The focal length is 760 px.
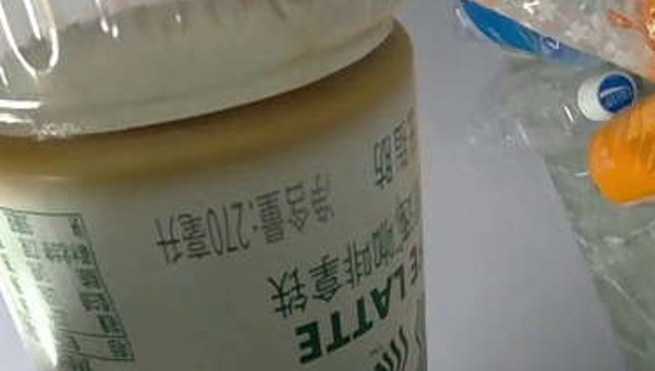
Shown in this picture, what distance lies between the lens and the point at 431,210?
70.5 cm

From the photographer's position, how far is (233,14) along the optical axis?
0.223 feet

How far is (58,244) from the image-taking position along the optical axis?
71 millimetres

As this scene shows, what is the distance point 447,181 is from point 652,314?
209 mm

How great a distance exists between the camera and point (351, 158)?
0.07m

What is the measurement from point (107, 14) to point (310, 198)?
0.081 feet

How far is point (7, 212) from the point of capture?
0.235 ft

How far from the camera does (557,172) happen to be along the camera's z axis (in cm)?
68.9

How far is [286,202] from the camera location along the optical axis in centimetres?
7.3

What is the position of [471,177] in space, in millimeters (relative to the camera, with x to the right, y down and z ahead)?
(132, -5, 709)

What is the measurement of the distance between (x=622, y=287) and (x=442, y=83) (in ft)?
0.79

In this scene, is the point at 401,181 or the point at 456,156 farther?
the point at 456,156

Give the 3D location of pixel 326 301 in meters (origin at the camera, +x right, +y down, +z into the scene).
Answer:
(0.000, 0.012, 0.079)

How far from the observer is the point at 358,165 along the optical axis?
3.00 inches

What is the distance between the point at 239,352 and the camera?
0.08 meters

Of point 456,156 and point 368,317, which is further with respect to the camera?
point 456,156

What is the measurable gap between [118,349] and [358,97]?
0.115 ft

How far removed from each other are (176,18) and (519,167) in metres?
0.67

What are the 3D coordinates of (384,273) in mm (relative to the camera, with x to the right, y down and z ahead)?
(6, 10, 84)

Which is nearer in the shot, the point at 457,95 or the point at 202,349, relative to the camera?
the point at 202,349

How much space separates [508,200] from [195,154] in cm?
66.6
